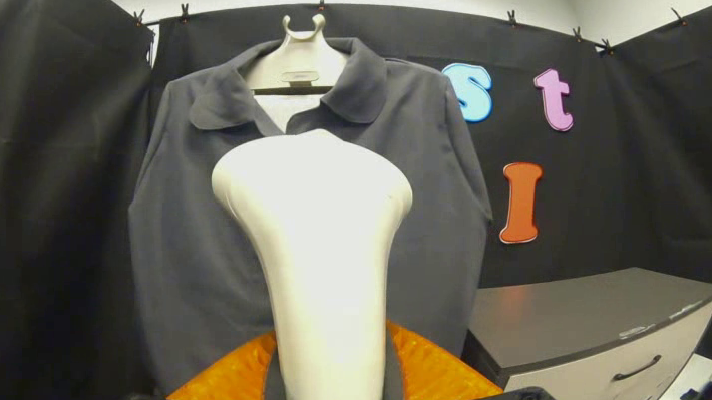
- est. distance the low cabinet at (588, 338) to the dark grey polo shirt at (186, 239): 0.539 m
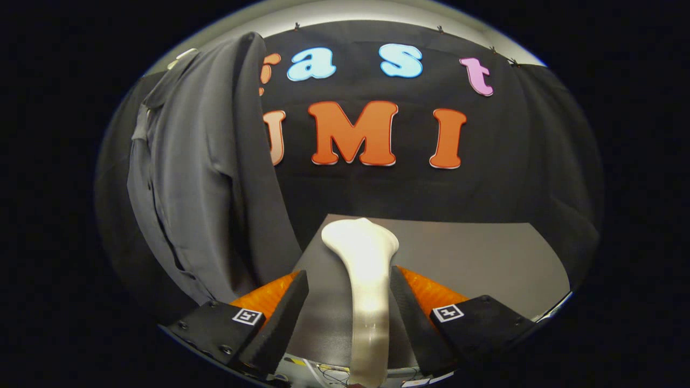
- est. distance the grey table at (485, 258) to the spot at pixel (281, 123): 0.903 m
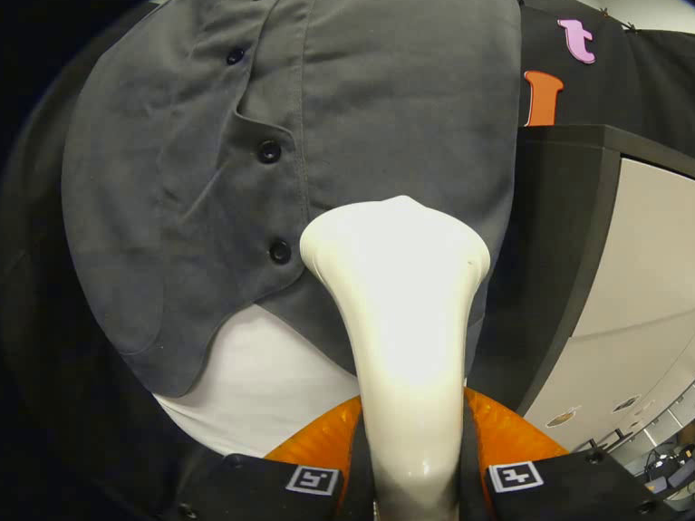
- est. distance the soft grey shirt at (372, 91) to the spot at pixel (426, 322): 0.173 m
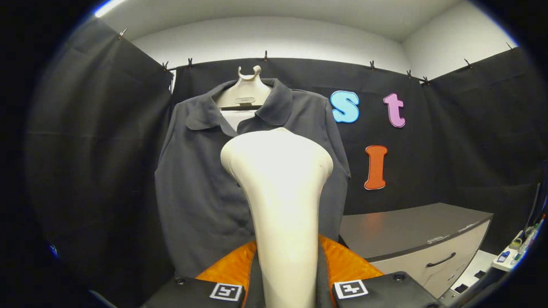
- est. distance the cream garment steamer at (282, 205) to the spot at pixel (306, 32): 2.347 m
